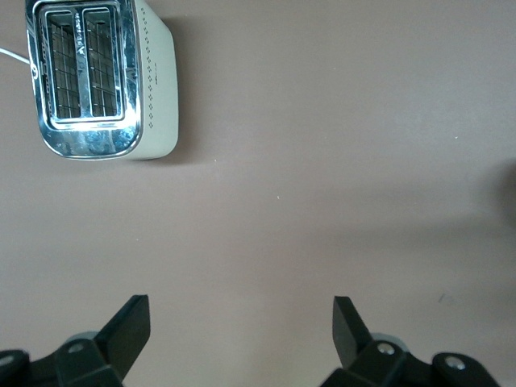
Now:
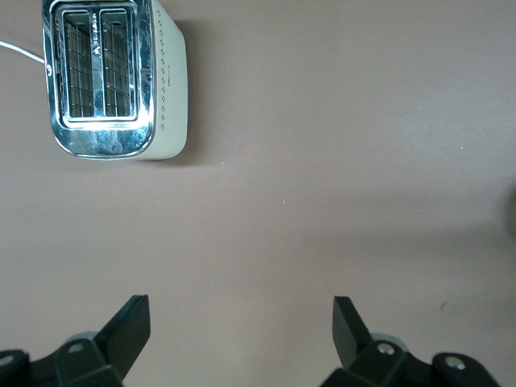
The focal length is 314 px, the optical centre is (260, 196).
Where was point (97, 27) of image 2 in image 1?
[80, 26]
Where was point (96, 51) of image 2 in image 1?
[80, 51]
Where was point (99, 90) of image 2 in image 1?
[85, 91]
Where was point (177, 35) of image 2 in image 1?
[164, 33]
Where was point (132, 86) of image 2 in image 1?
[118, 85]
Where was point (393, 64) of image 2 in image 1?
[383, 54]
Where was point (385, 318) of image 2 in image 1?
[384, 311]
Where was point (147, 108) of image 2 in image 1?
[133, 107]
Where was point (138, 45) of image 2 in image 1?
[122, 44]
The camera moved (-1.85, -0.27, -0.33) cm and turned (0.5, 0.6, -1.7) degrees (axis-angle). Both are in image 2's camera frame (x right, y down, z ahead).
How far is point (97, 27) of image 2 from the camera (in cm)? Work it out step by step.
In image 1: (80, 26)
Lens distortion: small
With the camera's turn undone = (80, 26) rotated by (-0.5, -0.6, 1.7) degrees = (82, 23)
Disparity in x = 82 - 97 = -15 px
Pixels from centre = 82 - 260 = -178 px
Depth = (focal length * move right - pixels from centre * move ahead) / disparity = (314 * (-1.85) - (-178) * (-0.33)) / (-15) = (-580.9 - 58.74) / (-15) = -639.64 / (-15) = 42.6 cm
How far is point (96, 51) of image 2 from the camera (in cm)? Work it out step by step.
In image 1: (80, 51)
Lens distortion: small
With the camera's turn undone = (80, 51) rotated by (-0.5, -0.6, 1.7) degrees = (81, 48)
Disparity in x = 81 - 96 = -15 px
Pixels from centre = 81 - 260 = -179 px
Depth = (focal length * move right - pixels from centre * move ahead) / disparity = (314 * (-1.85) - (-179) * (-0.33)) / (-15) = (-580.9 - 59.07) / (-15) = -639.97 / (-15) = 42.7 cm
